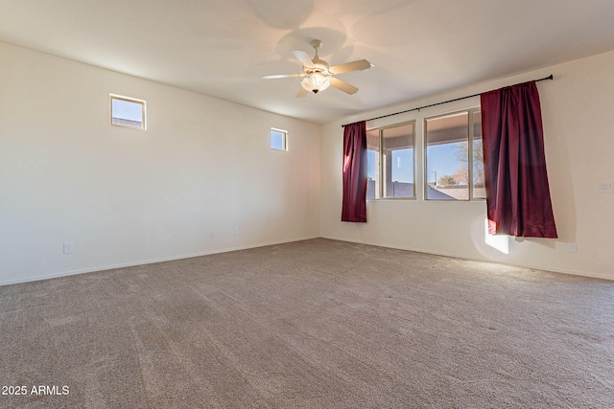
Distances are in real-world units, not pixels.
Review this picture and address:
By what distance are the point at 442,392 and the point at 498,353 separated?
63 centimetres

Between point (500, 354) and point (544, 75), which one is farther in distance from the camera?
point (544, 75)

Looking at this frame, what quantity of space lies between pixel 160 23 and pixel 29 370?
3.08 meters

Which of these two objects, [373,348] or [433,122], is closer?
[373,348]

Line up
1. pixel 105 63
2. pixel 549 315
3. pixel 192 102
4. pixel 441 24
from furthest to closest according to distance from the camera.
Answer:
pixel 192 102, pixel 105 63, pixel 441 24, pixel 549 315

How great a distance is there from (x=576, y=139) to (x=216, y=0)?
462 cm

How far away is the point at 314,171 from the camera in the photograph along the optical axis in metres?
6.59

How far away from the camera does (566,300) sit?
8.46ft

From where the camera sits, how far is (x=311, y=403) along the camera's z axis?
129 centimetres

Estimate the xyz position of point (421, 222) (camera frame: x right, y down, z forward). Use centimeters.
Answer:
(215, 34, 491)

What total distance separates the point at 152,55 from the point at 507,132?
500 cm

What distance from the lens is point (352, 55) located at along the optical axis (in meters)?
3.29

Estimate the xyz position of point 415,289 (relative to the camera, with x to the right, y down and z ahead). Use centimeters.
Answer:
(120, 94, 290)

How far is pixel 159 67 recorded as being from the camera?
12.0ft

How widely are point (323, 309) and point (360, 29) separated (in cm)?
288

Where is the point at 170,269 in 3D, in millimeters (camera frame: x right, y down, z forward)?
(-1951, 931, 3736)

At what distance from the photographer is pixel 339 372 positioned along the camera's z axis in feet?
5.05

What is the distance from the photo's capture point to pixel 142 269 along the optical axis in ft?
12.2

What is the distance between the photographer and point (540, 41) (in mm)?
2998

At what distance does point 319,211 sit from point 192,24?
4.79m

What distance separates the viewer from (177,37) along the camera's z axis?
2941mm

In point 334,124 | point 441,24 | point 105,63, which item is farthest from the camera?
point 334,124

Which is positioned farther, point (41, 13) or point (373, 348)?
point (41, 13)
